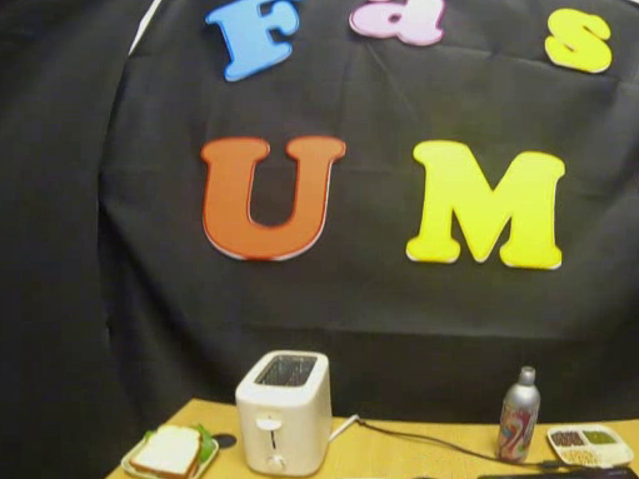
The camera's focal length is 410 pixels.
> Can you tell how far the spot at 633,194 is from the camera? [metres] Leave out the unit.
0.709
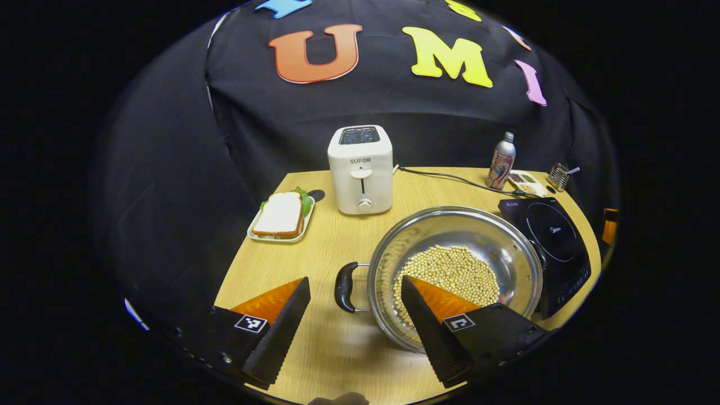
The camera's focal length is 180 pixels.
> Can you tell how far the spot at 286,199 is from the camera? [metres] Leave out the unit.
0.375
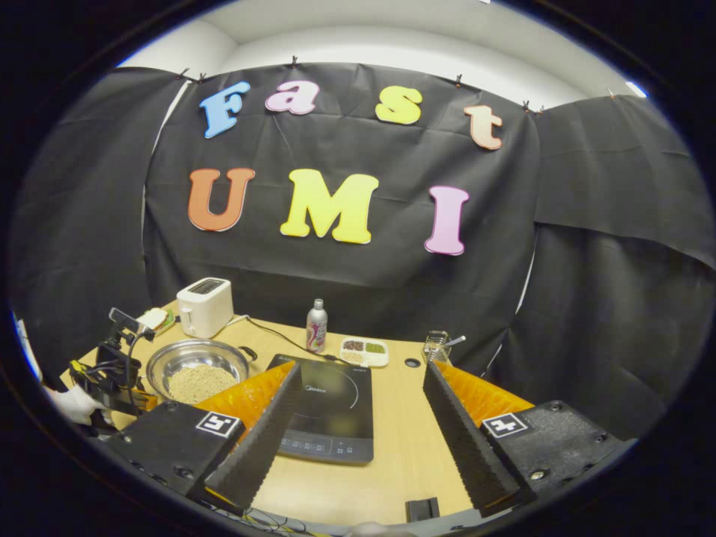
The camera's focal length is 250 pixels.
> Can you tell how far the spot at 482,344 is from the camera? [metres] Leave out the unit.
0.932
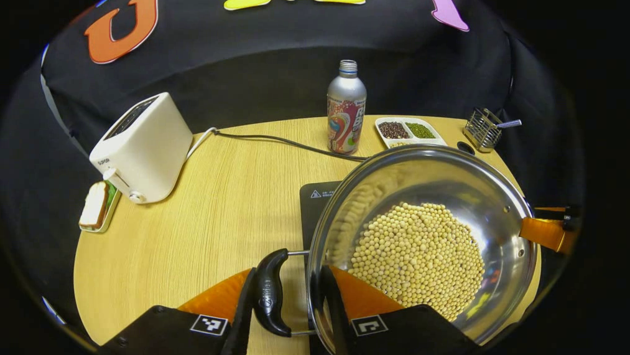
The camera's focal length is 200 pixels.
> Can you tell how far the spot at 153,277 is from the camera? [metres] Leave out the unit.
0.196
